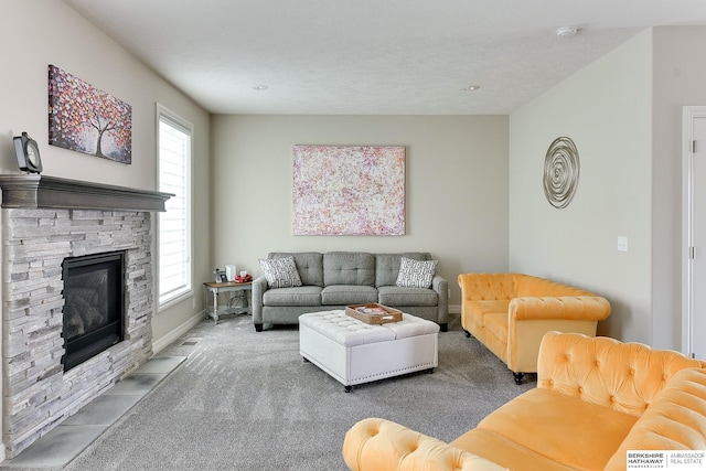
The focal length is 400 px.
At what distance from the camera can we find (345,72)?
3.99 metres

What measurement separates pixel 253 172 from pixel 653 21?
4582 millimetres

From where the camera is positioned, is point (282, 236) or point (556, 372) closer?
point (556, 372)

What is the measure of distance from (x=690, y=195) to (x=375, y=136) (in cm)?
363

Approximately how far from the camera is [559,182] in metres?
4.38

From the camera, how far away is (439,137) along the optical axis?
226 inches

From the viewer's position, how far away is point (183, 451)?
230cm

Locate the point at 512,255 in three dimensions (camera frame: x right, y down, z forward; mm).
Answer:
(2236, 279, 5680)

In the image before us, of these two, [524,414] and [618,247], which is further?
[618,247]

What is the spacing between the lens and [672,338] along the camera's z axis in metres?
3.12

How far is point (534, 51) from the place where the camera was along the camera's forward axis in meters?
3.53

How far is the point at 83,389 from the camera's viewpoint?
9.25ft

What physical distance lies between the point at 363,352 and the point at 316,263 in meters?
2.41

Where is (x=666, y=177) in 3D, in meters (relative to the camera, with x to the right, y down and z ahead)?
(2.41, -0.45, 3.11)

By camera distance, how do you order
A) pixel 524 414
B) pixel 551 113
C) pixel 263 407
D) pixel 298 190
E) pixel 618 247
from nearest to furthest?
pixel 524 414
pixel 263 407
pixel 618 247
pixel 551 113
pixel 298 190

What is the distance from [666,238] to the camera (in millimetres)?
3102

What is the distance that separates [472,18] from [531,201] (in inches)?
111

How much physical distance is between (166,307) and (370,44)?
10.6 ft

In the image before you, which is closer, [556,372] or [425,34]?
[556,372]

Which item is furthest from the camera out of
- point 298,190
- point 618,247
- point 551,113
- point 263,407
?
point 298,190

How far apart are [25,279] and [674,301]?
4.42 meters

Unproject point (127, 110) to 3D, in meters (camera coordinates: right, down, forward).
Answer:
(-1.94, -1.07, 3.48)

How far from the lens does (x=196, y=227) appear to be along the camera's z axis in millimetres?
5199
